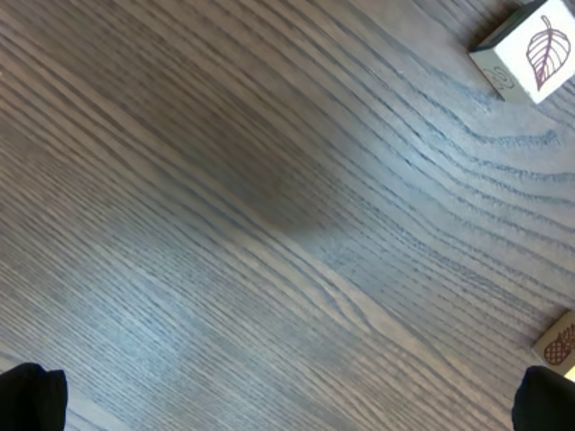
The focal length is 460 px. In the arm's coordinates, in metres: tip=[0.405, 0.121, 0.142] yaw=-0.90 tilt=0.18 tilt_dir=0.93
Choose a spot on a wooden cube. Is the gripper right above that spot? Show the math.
Wooden cube: at (536, 50)
Going straight down, the gripper lands at: (284, 219)
Error right in the picture ≈ 0.098 m
Error up in the picture ≈ 0.080 m
Picture right, in the arm's axes = (cos(yaw), sin(yaw)) = (cos(-0.90), sin(-0.90)) = (0.622, -0.783)
Picture up, in the arm's axes = (-sin(yaw), cos(yaw)) = (0.783, 0.622)
Move = error right * picture right + error up * picture up = 0.098 * (0.622, -0.783) + 0.080 * (0.783, 0.622) = (0.124, -0.027) m
New position = tip + move = (0.405, 0.121) + (0.124, -0.027) = (0.529, 0.094) m
Distance to move = sqrt(0.124^2 + (-0.027)^2) = 0.127 m
Lined up (within 0.02 m)? 0.127 >= 0.02, so no
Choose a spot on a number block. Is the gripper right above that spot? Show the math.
Number block: at (572, 348)
Going straight down, the gripper lands at: (284, 219)
Error right in the picture ≈ 0.145 m
Error up in the picture ≈ -0.057 m
Picture right, in the arm's axes = (cos(yaw), sin(yaw)) = (cos(-0.90), sin(-0.90)) = (0.622, -0.783)
Picture up, in the arm's axes = (-sin(yaw), cos(yaw)) = (0.783, 0.622)
Move = error right * picture right + error up * picture up = 0.145 * (0.622, -0.783) + (-0.057) * (0.783, 0.622) = (0.046, -0.149) m
New position = tip + move = (0.405, 0.121) + (0.046, -0.149) = (0.451, -0.028) m
Distance to move = sqrt(0.046^2 + (-0.149)^2) = 0.156 m
Lined up (within 0.02 m)? 0.156 >= 0.02, so no
